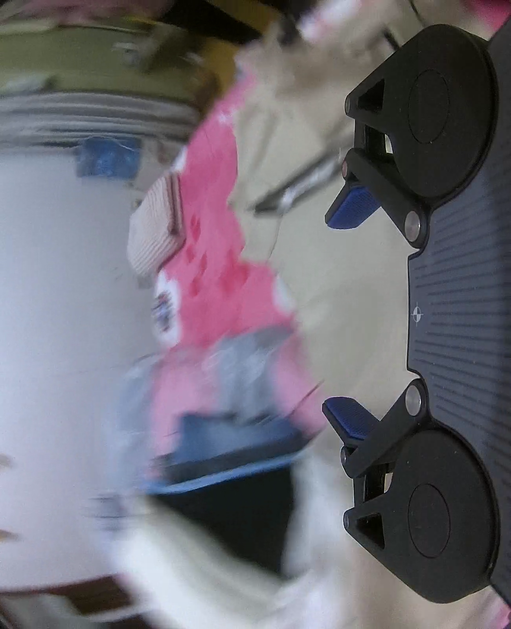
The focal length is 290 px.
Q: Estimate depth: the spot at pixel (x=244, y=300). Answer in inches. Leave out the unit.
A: 23.3
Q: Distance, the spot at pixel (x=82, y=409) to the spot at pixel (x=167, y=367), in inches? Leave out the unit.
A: 41.2
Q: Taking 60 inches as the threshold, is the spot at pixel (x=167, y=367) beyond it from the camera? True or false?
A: False.
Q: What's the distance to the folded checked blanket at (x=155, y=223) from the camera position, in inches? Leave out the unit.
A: 30.5
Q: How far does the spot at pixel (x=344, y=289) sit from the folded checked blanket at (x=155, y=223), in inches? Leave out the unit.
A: 24.1
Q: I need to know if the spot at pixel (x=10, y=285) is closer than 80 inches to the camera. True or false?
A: True.
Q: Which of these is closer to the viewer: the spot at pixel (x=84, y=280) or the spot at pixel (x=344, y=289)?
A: spot at pixel (x=344, y=289)
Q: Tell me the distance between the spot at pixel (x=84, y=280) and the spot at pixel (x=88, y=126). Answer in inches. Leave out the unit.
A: 35.5
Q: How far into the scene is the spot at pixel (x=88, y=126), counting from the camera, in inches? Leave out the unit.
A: 48.0
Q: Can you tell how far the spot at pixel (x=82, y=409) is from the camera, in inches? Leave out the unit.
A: 49.4
